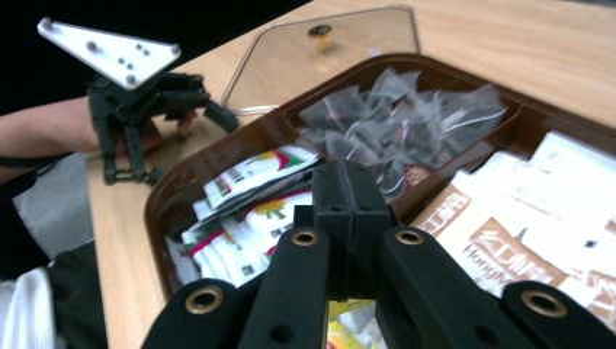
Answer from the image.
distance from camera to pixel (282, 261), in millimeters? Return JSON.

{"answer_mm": 65}

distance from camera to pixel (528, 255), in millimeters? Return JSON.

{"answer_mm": 165}

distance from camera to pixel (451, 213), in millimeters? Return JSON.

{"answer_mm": 192}

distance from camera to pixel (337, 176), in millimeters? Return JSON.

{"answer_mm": 103}

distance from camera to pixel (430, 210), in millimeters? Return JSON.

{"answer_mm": 201}

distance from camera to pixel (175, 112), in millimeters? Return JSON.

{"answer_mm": 341}

